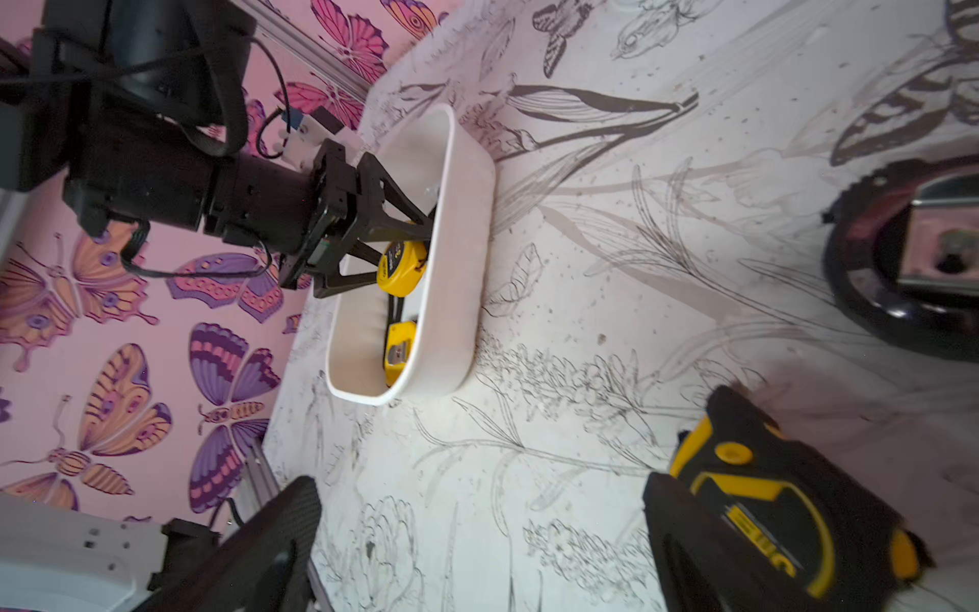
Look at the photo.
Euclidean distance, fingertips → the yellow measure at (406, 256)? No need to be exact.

My estimate: 9 inches.

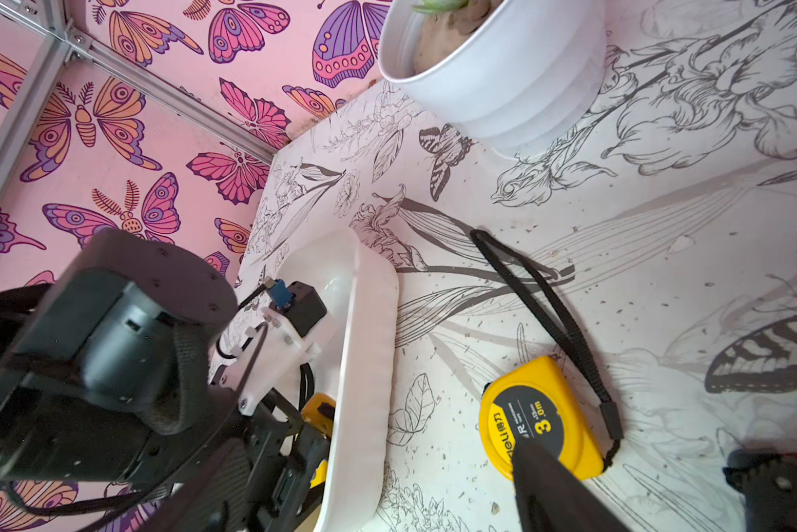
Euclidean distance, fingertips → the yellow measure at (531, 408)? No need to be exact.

My estimate: 5 inches.

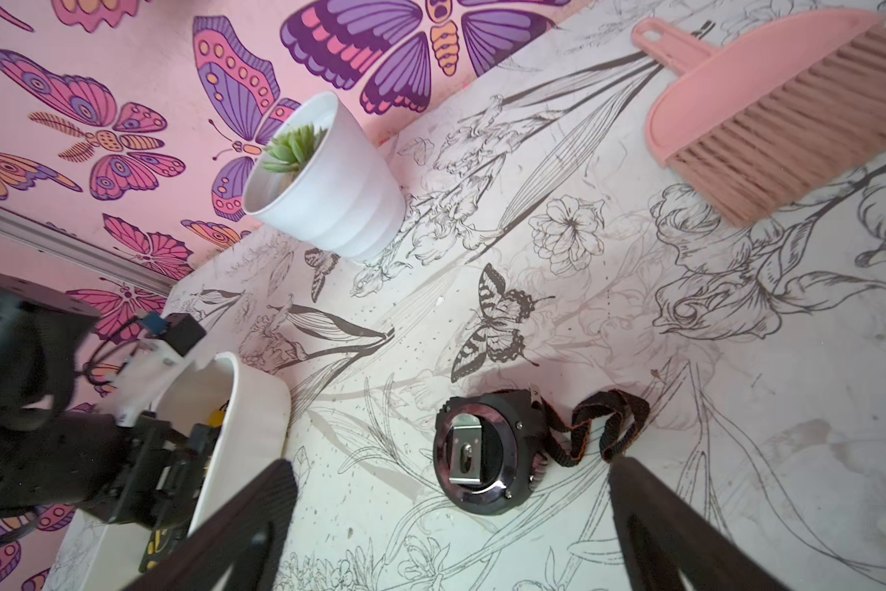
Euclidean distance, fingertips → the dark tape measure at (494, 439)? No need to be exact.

My estimate: 4 inches.

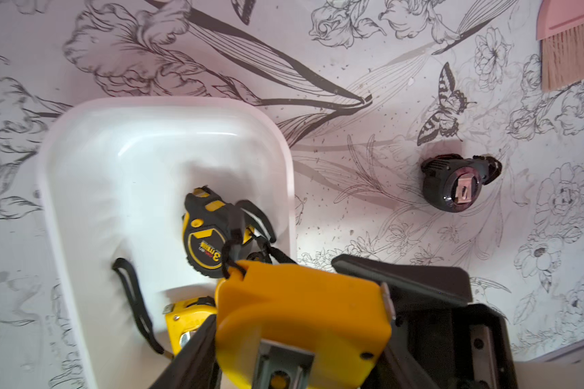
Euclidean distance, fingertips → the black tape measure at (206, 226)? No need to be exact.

My estimate: 5 inches.

